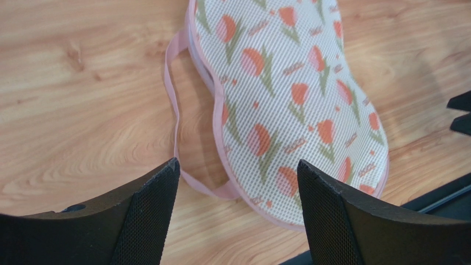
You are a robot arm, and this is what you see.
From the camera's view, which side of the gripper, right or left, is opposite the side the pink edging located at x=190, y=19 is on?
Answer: right
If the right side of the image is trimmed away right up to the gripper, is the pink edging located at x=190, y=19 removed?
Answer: no
